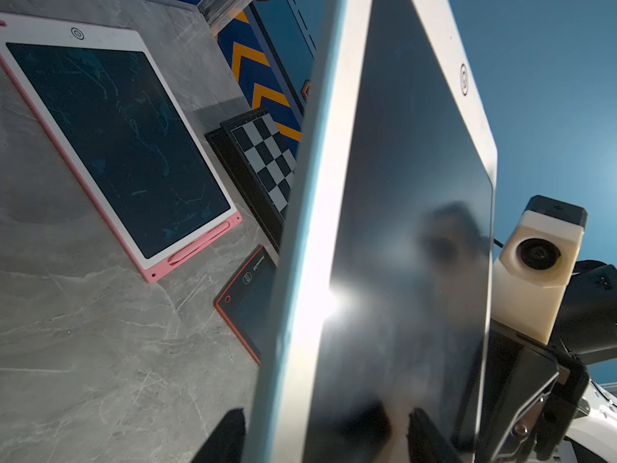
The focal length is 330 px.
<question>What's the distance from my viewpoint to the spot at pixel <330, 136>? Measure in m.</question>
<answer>0.067 m.</answer>
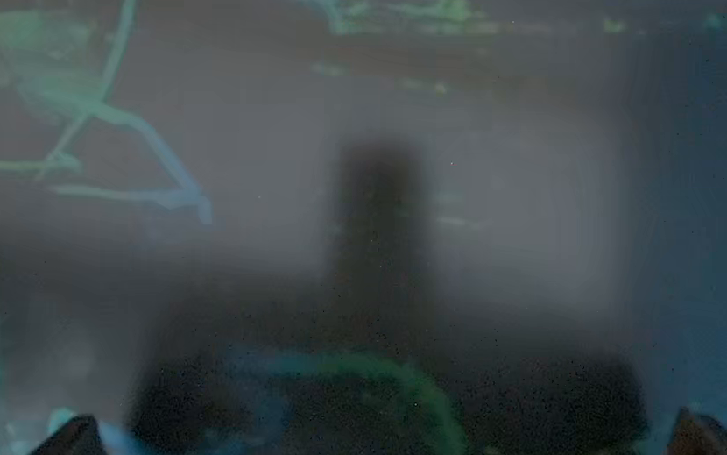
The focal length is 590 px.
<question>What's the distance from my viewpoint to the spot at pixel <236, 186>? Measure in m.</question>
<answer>0.113 m.</answer>
